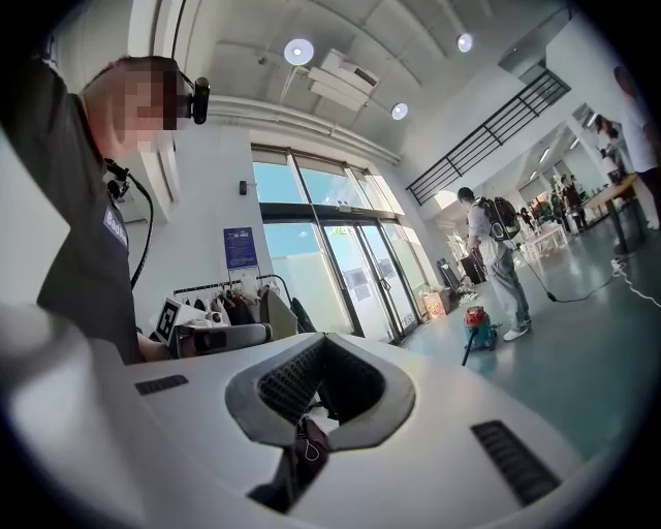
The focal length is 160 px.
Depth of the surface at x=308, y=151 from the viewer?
3.516 m
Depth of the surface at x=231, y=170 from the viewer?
1.843 m
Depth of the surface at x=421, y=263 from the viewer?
3.700 m
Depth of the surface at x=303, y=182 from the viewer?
2.862 m
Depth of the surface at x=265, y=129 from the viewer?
2.668 m
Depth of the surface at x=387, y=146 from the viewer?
5.027 m
